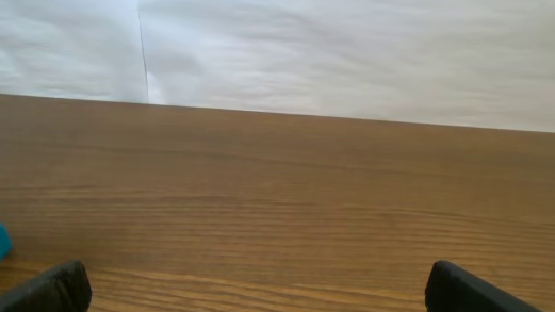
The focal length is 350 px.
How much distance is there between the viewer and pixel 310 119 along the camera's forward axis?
24.54 inches

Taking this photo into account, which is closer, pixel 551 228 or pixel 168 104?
pixel 551 228

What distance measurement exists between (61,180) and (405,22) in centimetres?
54.0

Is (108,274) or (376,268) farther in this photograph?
(376,268)

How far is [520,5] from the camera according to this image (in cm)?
54.5

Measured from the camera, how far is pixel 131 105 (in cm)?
61.9

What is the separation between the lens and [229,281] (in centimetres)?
30.4

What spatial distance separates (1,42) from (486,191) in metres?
0.801

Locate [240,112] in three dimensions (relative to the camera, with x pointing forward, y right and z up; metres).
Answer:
(0.629, -0.068, 0.078)

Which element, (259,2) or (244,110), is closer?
(259,2)

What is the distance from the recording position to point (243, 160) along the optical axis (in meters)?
0.487

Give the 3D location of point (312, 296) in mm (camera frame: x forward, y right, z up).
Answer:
(299, 30, -122)

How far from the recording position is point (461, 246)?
370mm

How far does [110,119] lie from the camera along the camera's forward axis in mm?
566

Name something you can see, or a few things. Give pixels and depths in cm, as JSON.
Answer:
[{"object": "pale wall", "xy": [345, 40], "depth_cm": 57.4}]

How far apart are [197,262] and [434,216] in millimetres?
273

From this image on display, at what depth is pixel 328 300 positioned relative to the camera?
0.971 feet

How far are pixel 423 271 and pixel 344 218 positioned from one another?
95 millimetres
